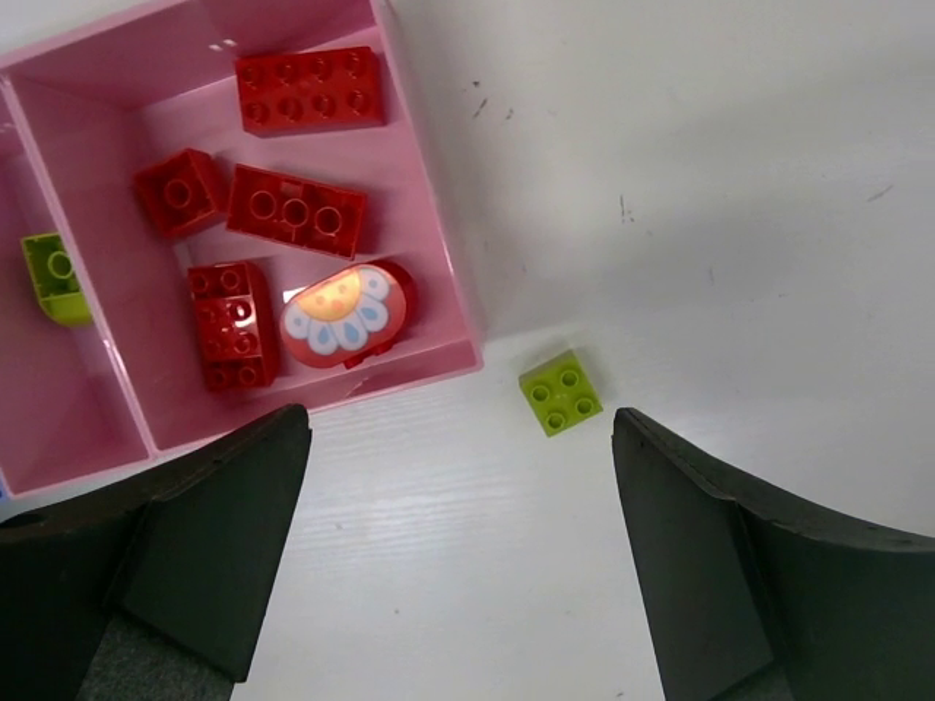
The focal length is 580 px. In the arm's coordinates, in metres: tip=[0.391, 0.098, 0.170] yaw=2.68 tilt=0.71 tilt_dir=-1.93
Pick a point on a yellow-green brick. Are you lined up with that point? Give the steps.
Yellow-green brick: pixel (560, 393)
Spot straight below the gripper: (484, 361)
Gap right in the picture ≈ 0.033 m
Gap up in the picture ≈ -0.027 m
Picture right, in the arm's axes = (cos(yaw), sin(yaw)) = (cos(2.68), sin(2.68)) = (-0.895, 0.445)
Picture up, in the arm's axes = (-sin(yaw), cos(yaw)) = (-0.445, -0.895)
Move = gap right × picture right + gap up × picture up = 0.033 × (-0.895, 0.445) + (-0.027) × (-0.445, -0.895) = (-0.018, 0.039) m
Target = tip + move = (0.391, 0.098) + (-0.018, 0.039) = (0.373, 0.137) m
Distance to move = √((-0.018)² + 0.039²) = 0.043 m
Lined up (within 0.02 m)? 0.043 ≥ 0.02, so no
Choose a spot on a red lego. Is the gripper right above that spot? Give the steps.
Red lego: pixel (316, 88)
Spot straight below the gripper: (484, 361)
Gap right in the picture ≈ -0.082 m
Gap up in the picture ≈ 0.117 m
Picture right, in the arm's axes = (cos(yaw), sin(yaw)) = (cos(2.68), sin(2.68)) = (-0.895, 0.445)
Picture up, in the arm's axes = (-sin(yaw), cos(yaw)) = (-0.445, -0.895)
Move = gap right × picture right + gap up × picture up = -0.082 × (-0.895, 0.445) + 0.117 × (-0.445, -0.895) = (0.021, -0.141) m
Target = tip + move = (0.391, 0.098) + (0.021, -0.141) = (0.412, -0.043) m
Distance to move = √(0.021² + (-0.141)²) = 0.143 m
Lined up (within 0.02 m)? 0.143 ≥ 0.02, so no
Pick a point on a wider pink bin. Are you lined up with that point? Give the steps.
Wider pink bin: pixel (127, 91)
Spot straight below the gripper: (484, 361)
Gap right in the picture ≈ -0.170 m
Gap up in the picture ≈ 0.117 m
Picture right, in the arm's axes = (cos(yaw), sin(yaw)) = (cos(2.68), sin(2.68)) = (-0.895, 0.445)
Picture up, in the arm's axes = (-sin(yaw), cos(yaw)) = (-0.445, -0.895)
Move = gap right × picture right + gap up × picture up = -0.170 × (-0.895, 0.445) + 0.117 × (-0.445, -0.895) = (0.100, -0.180) m
Target = tip + move = (0.391, 0.098) + (0.100, -0.180) = (0.491, -0.082) m
Distance to move = √(0.100² + (-0.180)²) = 0.206 m
Lined up (within 0.02 m)? 0.206 ≥ 0.02, so no
